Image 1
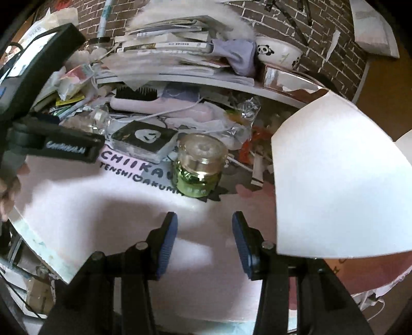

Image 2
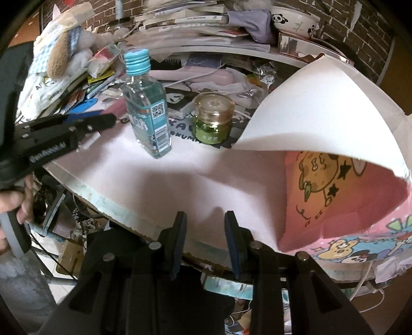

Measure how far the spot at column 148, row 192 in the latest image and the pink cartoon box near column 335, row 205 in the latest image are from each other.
0.162 m
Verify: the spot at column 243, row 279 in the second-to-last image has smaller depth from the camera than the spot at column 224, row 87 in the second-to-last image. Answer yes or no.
Yes
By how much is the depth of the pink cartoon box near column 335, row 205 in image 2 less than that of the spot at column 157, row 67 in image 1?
0.164 m
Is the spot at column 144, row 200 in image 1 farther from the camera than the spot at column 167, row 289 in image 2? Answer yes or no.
No
